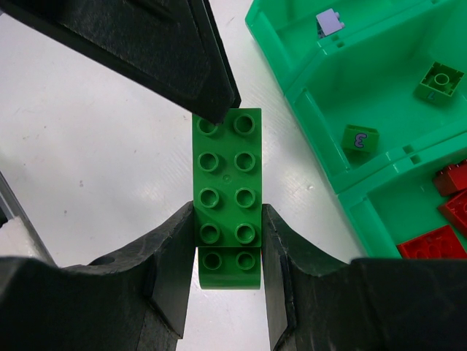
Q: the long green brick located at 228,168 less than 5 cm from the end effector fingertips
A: Yes
